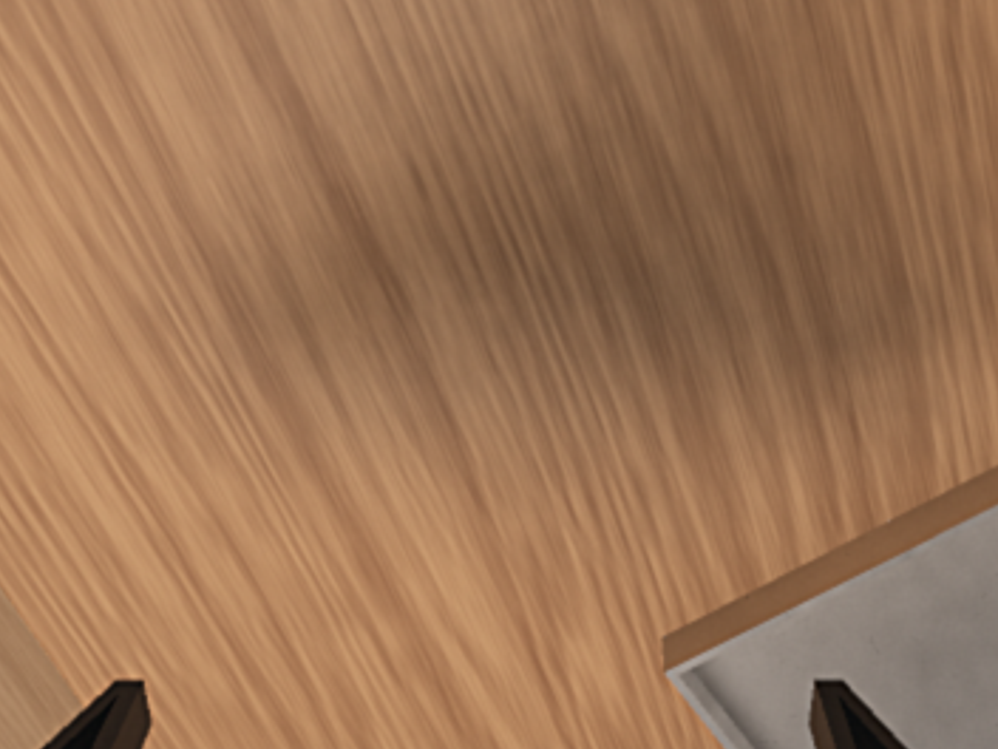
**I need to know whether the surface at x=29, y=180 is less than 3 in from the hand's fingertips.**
no

